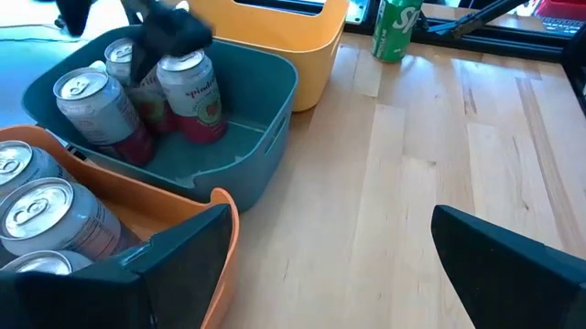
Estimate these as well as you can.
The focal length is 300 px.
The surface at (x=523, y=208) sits 37 cm from the camera.
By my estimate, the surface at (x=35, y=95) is 33 cm from the camera.
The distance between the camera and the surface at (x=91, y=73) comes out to 33 cm.
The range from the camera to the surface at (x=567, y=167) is 41 cm.
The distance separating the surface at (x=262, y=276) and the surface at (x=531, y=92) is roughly 54 cm.
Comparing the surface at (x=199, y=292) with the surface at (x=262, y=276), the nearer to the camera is the surface at (x=199, y=292).
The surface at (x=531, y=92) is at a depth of 51 cm.
